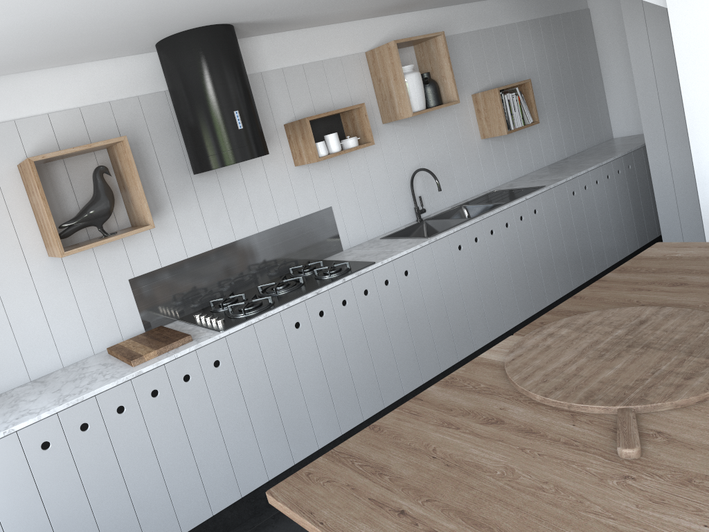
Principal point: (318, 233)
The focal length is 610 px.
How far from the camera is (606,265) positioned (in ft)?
15.0

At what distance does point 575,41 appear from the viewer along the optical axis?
536cm

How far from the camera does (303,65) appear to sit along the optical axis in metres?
3.77

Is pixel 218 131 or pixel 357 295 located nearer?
pixel 218 131

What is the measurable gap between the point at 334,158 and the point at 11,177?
6.12 ft

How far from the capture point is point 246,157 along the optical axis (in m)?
3.07

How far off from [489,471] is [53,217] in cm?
242

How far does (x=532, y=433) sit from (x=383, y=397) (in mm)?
2041

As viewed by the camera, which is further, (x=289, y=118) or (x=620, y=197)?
(x=620, y=197)

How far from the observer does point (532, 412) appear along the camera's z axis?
4.77 ft

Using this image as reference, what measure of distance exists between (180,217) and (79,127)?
68 cm

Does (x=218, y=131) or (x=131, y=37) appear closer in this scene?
(x=131, y=37)

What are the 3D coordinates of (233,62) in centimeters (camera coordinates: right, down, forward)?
(-43, -85, 305)

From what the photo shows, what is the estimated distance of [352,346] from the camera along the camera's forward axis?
3.24 m

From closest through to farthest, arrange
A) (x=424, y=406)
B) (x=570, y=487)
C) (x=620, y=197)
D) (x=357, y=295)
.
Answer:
1. (x=570, y=487)
2. (x=424, y=406)
3. (x=357, y=295)
4. (x=620, y=197)

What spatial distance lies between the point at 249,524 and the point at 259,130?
6.28 feet

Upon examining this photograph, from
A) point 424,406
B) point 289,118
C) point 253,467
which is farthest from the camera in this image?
point 289,118

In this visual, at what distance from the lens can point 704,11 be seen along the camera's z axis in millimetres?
2972

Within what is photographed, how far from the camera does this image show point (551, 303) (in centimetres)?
421

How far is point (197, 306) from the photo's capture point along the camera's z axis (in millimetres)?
3358

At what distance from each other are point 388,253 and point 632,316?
180 centimetres

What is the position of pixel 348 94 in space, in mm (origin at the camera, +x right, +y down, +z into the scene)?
(188, -897, 3961)

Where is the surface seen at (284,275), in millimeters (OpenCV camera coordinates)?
(-193, 238, 3453)
